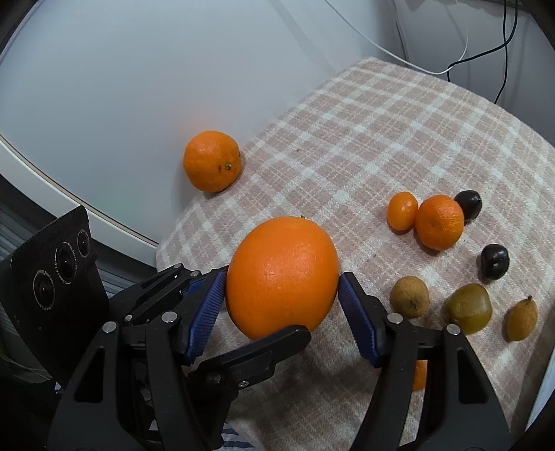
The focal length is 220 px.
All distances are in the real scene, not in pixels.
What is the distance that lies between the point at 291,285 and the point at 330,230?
87 millimetres

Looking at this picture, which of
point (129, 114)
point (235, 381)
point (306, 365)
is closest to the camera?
point (235, 381)

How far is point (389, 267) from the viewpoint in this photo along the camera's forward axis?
0.136 m

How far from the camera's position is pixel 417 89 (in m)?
0.187

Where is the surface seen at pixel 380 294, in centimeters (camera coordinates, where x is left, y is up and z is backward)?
(-7.0, -4.8, -13.1)

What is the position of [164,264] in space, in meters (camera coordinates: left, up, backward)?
(0.151, -0.052, -0.258)

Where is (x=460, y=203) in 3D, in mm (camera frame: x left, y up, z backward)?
(-131, 14, -114)

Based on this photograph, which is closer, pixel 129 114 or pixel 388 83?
pixel 129 114

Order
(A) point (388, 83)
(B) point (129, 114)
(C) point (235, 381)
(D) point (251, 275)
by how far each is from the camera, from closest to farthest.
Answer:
(C) point (235, 381), (D) point (251, 275), (B) point (129, 114), (A) point (388, 83)

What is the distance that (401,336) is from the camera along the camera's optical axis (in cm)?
6.1

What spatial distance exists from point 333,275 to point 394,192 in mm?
99

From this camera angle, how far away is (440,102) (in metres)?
0.165

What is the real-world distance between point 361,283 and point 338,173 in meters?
0.103

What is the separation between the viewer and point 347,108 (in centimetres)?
22.6

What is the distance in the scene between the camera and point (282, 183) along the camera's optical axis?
21.8 cm

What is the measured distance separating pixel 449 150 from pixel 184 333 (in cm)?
23.5

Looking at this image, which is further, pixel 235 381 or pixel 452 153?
pixel 452 153

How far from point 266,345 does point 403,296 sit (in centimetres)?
8.3

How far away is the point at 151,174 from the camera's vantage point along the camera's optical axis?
0.806ft

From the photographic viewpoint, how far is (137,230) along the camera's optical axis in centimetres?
28.0

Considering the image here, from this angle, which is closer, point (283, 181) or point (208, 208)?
point (283, 181)

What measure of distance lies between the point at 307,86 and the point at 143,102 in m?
0.228

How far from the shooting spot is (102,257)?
26.5cm
